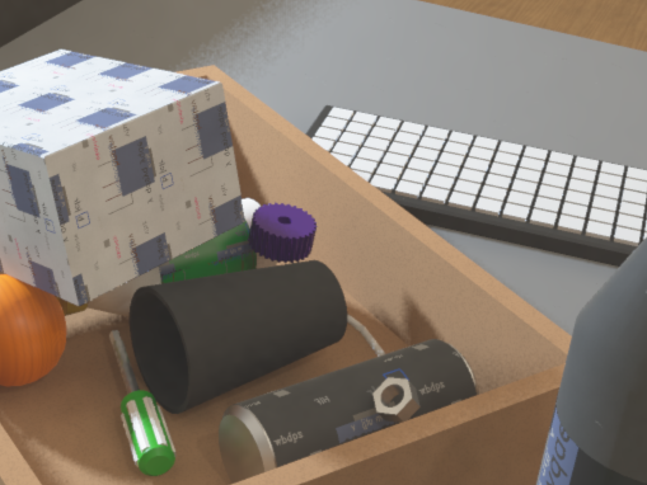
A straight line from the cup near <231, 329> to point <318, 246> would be 17.2 centimetres long.
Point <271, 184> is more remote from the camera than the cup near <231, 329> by 19.3 centimetres.
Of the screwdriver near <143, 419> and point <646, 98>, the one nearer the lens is the screwdriver near <143, 419>.
